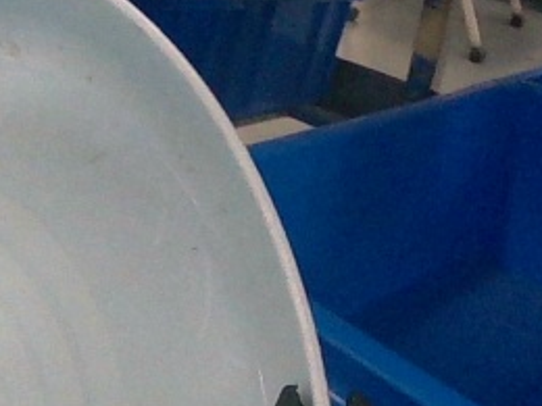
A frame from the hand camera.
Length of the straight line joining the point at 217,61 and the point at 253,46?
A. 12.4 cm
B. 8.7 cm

B

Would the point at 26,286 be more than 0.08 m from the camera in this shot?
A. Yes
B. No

A

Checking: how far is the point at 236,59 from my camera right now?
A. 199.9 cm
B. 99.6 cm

B

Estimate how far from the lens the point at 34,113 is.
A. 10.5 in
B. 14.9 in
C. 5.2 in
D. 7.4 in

C

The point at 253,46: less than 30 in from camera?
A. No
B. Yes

A

